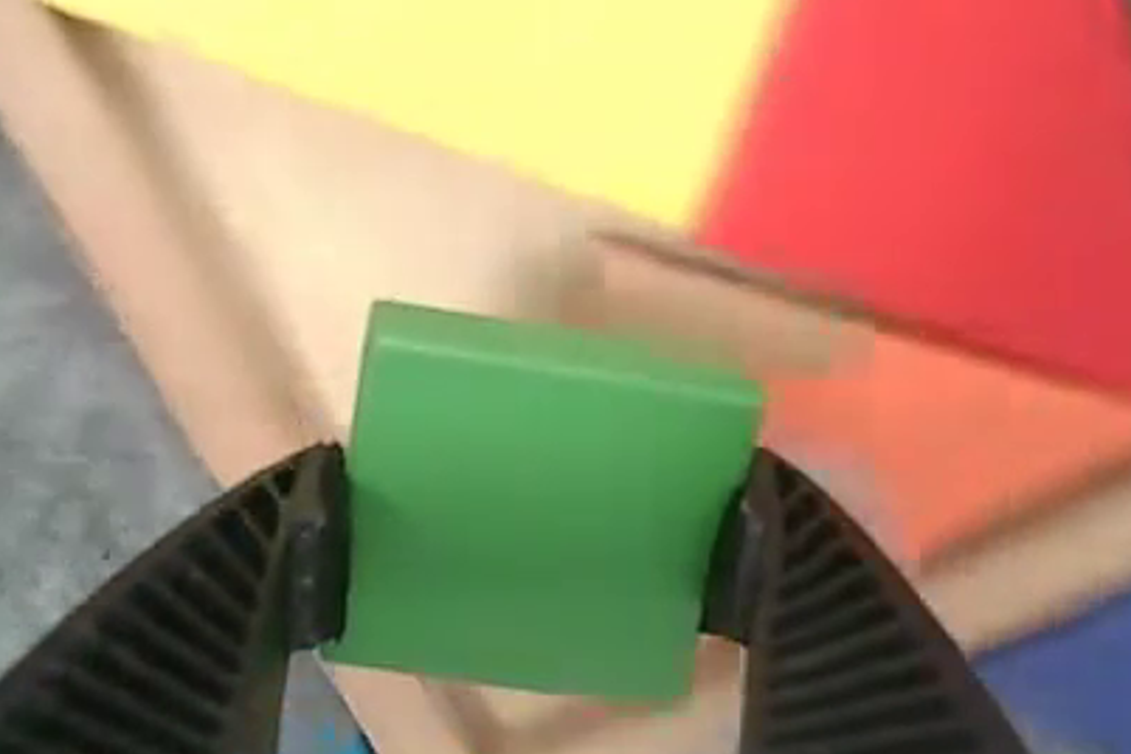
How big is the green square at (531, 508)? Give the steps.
Actual size: about 3.6 cm
Edge pixels: (348, 479), (714, 538)
Size in pixels = sqrt((714 - 348)^2 + (538 - 479)^2) = 371 px
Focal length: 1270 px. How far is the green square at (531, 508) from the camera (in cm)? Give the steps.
Depth = focal length * actual size / size in pixels = 1270 * 3.6 / 371 = 12.3 cm
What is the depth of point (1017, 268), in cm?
13.8
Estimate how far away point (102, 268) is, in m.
0.132
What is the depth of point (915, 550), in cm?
14.8
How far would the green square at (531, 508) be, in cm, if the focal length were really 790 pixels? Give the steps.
Depth = focal length * actual size / size in pixels = 790 * 3.6 / 371 = 7.7 cm
